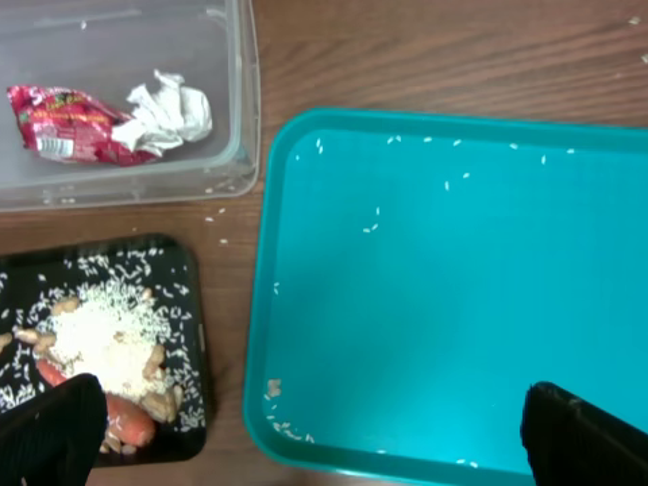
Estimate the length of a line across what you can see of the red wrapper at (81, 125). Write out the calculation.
True size ≈ 6.1 cm
Opposite edges: (79, 162), (84, 93)
Size in the image = sqrt((84 - 79)^2 + (162 - 93)^2) = 69 px
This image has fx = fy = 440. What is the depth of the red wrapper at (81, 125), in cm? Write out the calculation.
Depth = focal length * true size / size in the image = 440 * 6.1 / 69 = 38.9 cm
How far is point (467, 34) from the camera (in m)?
0.377
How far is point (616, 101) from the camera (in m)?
0.362
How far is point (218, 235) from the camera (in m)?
0.394
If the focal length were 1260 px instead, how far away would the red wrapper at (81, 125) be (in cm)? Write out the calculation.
Depth = focal length * true size / size in the image = 1260 * 6.1 / 69 = 111.4 cm
